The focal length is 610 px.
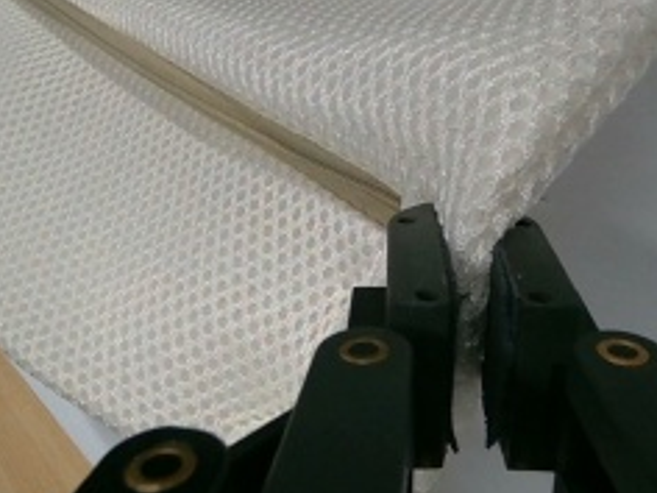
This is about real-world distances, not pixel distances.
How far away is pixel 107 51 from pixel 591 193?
0.572 feet

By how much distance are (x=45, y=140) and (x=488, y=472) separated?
0.608 feet

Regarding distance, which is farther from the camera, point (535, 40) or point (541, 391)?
point (535, 40)

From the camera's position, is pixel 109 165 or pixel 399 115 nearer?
pixel 399 115

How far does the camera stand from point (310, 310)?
0.480 ft

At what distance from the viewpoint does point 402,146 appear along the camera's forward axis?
130 millimetres

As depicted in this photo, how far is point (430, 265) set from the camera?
0.281ft

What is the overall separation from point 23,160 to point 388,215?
0.500 feet

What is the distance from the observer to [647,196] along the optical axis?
0.489 ft

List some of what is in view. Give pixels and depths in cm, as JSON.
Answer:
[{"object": "zipper", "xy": [179, 87], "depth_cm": 20.1}]

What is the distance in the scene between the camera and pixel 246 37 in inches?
7.12

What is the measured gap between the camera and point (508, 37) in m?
0.117

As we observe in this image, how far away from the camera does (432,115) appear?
12.0 centimetres

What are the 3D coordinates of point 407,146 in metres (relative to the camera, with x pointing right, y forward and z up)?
(0.017, 0.128, 0.021)

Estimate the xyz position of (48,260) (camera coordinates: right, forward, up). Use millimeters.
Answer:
(-88, 205, -4)

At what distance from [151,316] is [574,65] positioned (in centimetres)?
12.9

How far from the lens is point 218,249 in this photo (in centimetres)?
17.1

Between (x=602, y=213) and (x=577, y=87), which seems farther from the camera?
(x=602, y=213)
